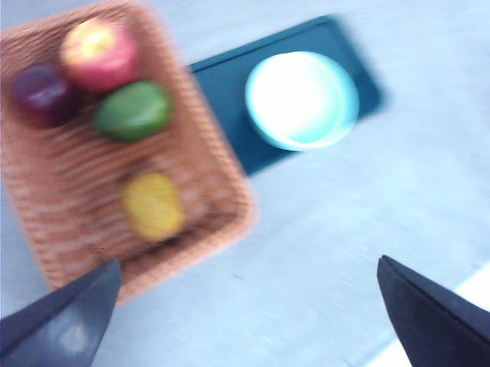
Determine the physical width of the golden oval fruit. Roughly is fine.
~5 cm

